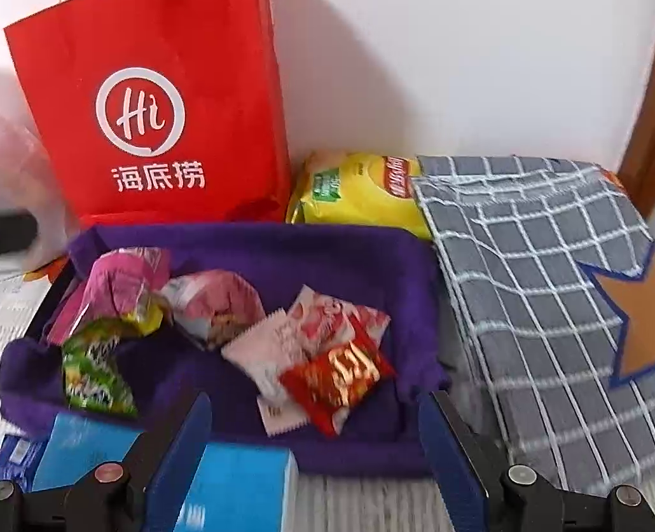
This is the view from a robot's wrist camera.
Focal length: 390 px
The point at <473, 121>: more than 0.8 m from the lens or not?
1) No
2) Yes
1)
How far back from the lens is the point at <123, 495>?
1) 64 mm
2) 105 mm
1)
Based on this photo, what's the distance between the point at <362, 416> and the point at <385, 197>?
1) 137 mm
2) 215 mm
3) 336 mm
2)
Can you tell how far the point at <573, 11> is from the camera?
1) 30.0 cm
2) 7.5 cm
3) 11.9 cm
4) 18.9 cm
1)
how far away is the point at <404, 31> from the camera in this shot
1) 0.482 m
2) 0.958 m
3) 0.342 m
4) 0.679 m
3)
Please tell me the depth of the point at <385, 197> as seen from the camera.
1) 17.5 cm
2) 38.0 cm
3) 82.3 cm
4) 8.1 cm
2)
